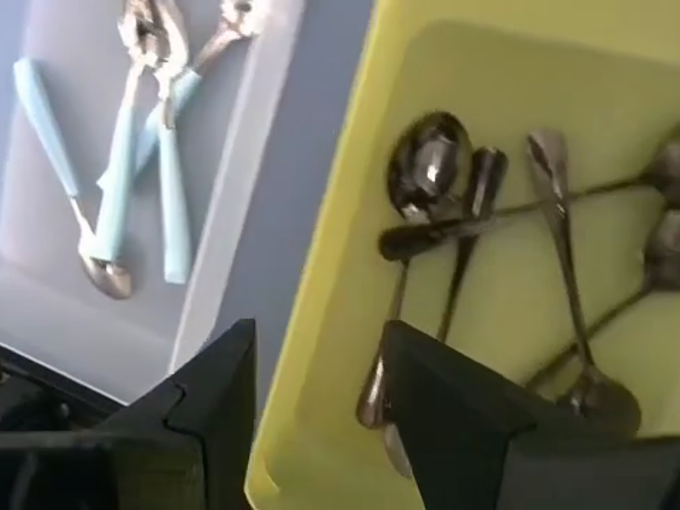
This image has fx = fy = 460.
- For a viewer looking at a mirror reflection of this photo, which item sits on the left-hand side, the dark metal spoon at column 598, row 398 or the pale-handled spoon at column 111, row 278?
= the dark metal spoon
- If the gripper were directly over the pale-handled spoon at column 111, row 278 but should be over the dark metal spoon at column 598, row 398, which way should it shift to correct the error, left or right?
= right
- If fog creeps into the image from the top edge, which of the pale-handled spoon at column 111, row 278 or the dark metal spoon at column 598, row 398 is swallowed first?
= the pale-handled spoon
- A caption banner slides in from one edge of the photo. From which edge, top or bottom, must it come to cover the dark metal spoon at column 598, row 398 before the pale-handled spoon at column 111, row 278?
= bottom
